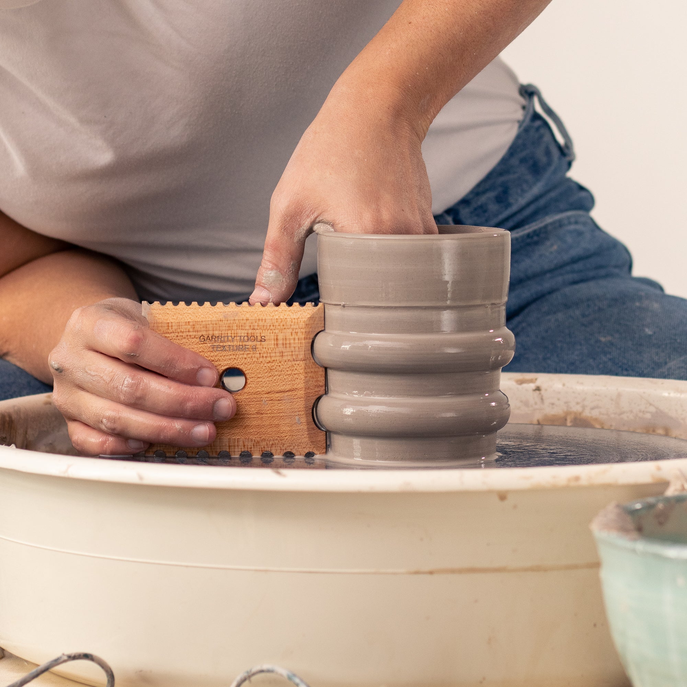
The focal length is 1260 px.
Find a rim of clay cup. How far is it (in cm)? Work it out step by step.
Location: (429, 237)
Edge pixels: (318, 235), (507, 231)
Apparent span = √((507 − 318)² + (235 − 231)²) = 189 px
Actual span ≈ 9.4 cm
Depth = focal length × actual span / apparent span = 1260 × 9.4 / 189 = 62.7 cm
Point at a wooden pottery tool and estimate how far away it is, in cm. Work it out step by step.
Location: (254, 378)
Edge pixels: (214, 305), (303, 465)
Apparent span = √((303 − 214)² + (465 − 305)²) = 183 px
Actual span ≈ 9.6 cm
Depth = focal length × actual span / apparent span = 1260 × 9.6 / 183 = 66.1 cm
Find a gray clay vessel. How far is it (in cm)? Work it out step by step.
Location: (413, 345)
Edge pixels: (403, 465), (421, 236)
Apparent span = √((421 − 403)² + (465 − 236)²) = 230 px
Actual span ≈ 11.3 cm
Depth = focal length × actual span / apparent span = 1260 × 11.3 / 230 = 61.9 cm
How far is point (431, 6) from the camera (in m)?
0.666
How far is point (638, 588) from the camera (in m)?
0.477
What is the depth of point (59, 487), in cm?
57.3
